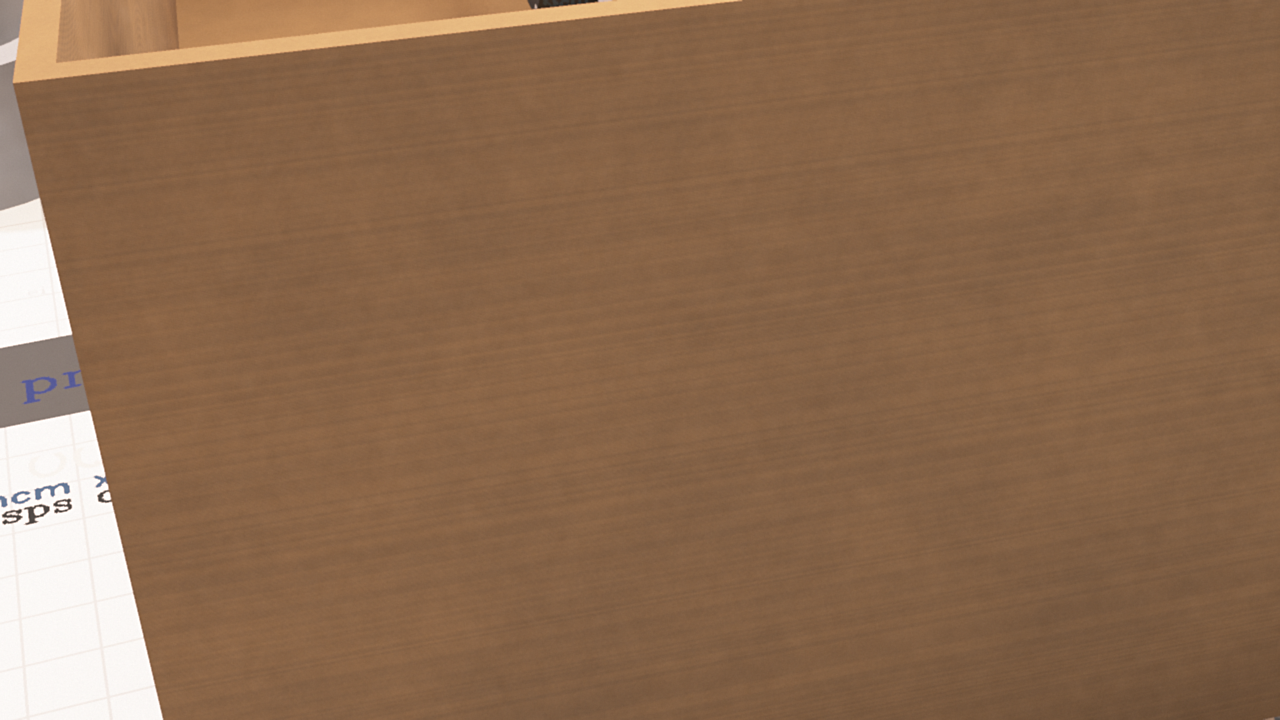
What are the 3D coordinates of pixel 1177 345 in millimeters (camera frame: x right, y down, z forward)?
(93, -2, 296)

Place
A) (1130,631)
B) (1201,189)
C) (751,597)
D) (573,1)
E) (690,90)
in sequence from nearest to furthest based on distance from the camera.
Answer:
(690,90), (1201,189), (751,597), (1130,631), (573,1)

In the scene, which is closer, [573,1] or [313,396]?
[313,396]

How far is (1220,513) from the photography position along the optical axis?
1.052 ft

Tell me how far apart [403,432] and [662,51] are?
72mm

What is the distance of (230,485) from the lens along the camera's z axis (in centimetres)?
26.3

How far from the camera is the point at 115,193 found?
0.767 feet

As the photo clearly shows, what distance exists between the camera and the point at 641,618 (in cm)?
29.8

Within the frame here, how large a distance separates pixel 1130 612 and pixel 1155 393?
0.051 m

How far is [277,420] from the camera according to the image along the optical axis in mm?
259

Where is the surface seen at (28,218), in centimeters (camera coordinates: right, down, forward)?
(-19.8, -4.6, 55.5)

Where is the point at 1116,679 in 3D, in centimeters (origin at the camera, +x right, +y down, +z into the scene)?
(9.4, 6.3, 33.8)

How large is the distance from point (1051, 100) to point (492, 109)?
8.7 cm

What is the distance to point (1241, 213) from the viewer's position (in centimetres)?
28.4

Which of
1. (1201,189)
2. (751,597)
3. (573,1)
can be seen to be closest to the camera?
(1201,189)

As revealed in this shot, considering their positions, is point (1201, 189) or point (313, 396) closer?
point (313, 396)

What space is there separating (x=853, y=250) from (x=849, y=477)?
0.045 metres

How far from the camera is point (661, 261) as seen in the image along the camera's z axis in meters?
0.261

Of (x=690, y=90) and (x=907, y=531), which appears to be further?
(x=907, y=531)

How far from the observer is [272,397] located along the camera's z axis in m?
0.257

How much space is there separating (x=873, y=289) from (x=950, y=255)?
0.013 meters

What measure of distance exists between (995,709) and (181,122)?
19.5cm

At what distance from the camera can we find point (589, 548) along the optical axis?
0.942 feet
